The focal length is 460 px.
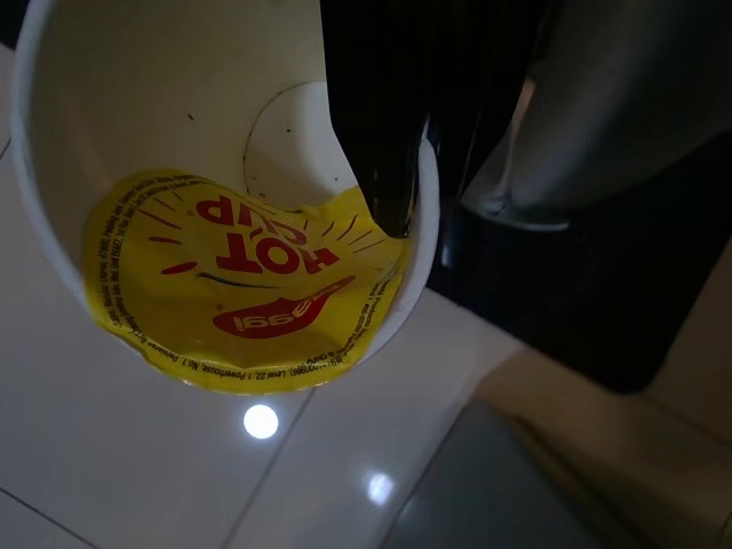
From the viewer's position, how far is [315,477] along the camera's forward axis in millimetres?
661

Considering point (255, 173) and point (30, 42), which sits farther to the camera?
point (255, 173)

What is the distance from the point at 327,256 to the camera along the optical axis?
13.7cm

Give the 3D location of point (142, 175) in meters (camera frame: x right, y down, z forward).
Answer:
(-0.061, -0.030, 0.124)

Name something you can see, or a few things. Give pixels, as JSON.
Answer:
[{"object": "white instant-noodle cup", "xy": [150, 126]}]

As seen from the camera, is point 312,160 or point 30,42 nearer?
point 30,42

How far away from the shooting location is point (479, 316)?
2.090ft

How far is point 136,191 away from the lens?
118 millimetres

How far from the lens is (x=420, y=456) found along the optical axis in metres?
0.651

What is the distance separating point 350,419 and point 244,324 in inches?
23.12

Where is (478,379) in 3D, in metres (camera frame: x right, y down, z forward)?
(0.162, 0.134, 0.642)

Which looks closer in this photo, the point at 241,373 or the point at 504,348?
the point at 241,373

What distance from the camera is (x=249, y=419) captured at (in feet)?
2.179

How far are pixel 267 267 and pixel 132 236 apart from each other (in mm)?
34

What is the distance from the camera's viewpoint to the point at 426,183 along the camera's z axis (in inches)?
2.88

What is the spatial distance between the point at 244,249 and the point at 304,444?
0.590 m

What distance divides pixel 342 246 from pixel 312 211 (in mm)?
21

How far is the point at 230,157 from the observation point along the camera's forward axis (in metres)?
0.163
